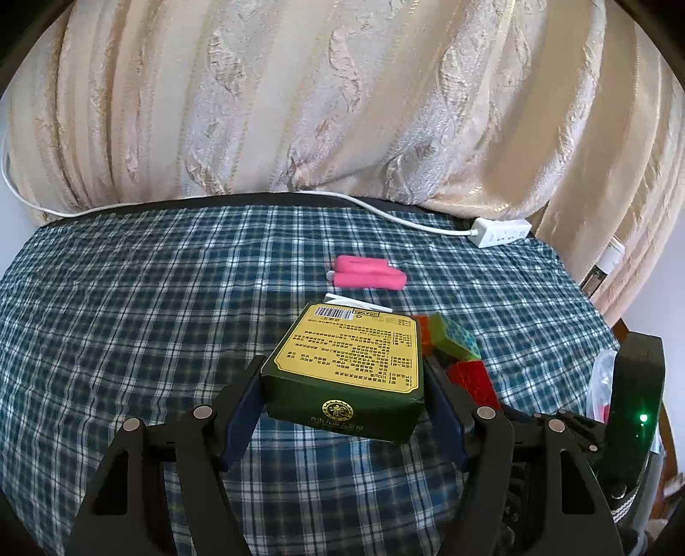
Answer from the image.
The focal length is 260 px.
the surface at (243,358) distance from viewpoint = 20.0 centimetres
z offset the surface at (250,191) from the surface at (408,297) = 11.8 centimetres
the surface at (283,188) distance from lens = 41.1 centimetres
more distant: the surface at (395,351) or the surface at (319,215) = the surface at (319,215)
